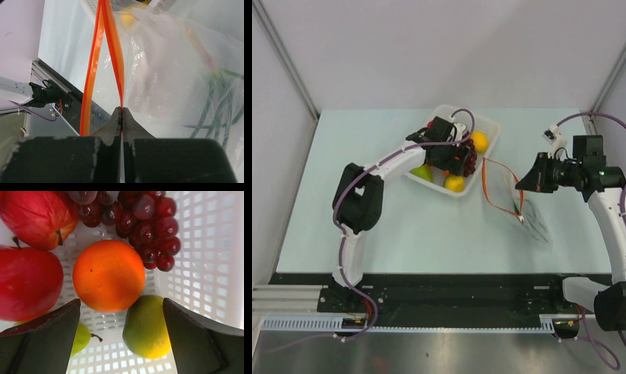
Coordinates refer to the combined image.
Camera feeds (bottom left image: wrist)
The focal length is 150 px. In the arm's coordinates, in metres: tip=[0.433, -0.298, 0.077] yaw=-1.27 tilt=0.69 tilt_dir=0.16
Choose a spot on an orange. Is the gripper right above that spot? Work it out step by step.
Orange: at (109, 275)
Going straight down, the gripper lands at: (121, 299)
Offset right in the picture: about -0.010 m
Offset up in the picture: about 0.027 m
Picture right, in the arm's axes = (cos(yaw), sin(yaw)) = (cos(-1.27), sin(-1.27)) = (0.296, -0.955)
Picture up, in the arm's axes = (-sin(yaw), cos(yaw)) = (0.955, 0.296)
Move = offset right * picture right + offset up * picture up = -0.010 * (0.296, -0.955) + 0.027 * (0.955, 0.296) = (0.023, 0.018) m
New position = tip + move = (0.433, -0.298) + (0.023, 0.018) = (0.456, -0.280) m
Distance to move = sqrt(0.023^2 + 0.018^2) = 0.029 m
Lined up (within 0.02 m)? 0.029 >= 0.02, so no
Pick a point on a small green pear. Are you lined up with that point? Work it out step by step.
Small green pear: at (81, 337)
Going straight down, the gripper lands at: (121, 299)
Offset right in the picture: about -0.046 m
Offset up in the picture: about -0.057 m
Picture right, in the arm's axes = (cos(yaw), sin(yaw)) = (cos(-1.27), sin(-1.27)) = (0.296, -0.955)
Picture up, in the arm's axes = (-sin(yaw), cos(yaw)) = (0.955, 0.296)
Move = offset right * picture right + offset up * picture up = -0.046 * (0.296, -0.955) + (-0.057) * (0.955, 0.296) = (-0.068, 0.027) m
New position = tip + move = (0.433, -0.298) + (-0.068, 0.027) = (0.365, -0.271) m
Distance to move = sqrt((-0.068)^2 + 0.027^2) = 0.073 m
Lined up (within 0.02 m)? 0.073 >= 0.02, so no
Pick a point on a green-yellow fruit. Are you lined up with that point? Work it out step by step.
Green-yellow fruit: at (148, 328)
Going straight down, the gripper lands at: (121, 299)
Offset right in the picture: about 0.027 m
Offset up in the picture: about -0.027 m
Picture right, in the arm's axes = (cos(yaw), sin(yaw)) = (cos(-1.27), sin(-1.27)) = (0.296, -0.955)
Picture up, in the arm's axes = (-sin(yaw), cos(yaw)) = (0.955, 0.296)
Move = offset right * picture right + offset up * picture up = 0.027 * (0.296, -0.955) + (-0.027) * (0.955, 0.296) = (-0.018, -0.034) m
New position = tip + move = (0.433, -0.298) + (-0.018, -0.034) = (0.415, -0.332) m
Distance to move = sqrt((-0.018)^2 + (-0.034)^2) = 0.038 m
Lined up (within 0.02 m)? 0.038 >= 0.02, so no
